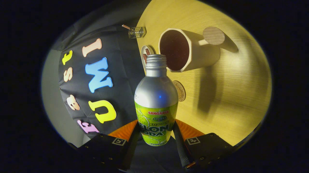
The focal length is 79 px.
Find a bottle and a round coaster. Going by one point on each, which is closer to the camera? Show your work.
Bottle: pixel (156, 106), depth ≈ 8.6 cm
Round coaster: pixel (180, 90), depth ≈ 29.8 cm
Depths: 8.6 < 29.8
Answer: bottle
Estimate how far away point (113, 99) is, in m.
0.69
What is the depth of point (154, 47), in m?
0.35
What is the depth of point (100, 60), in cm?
61.0
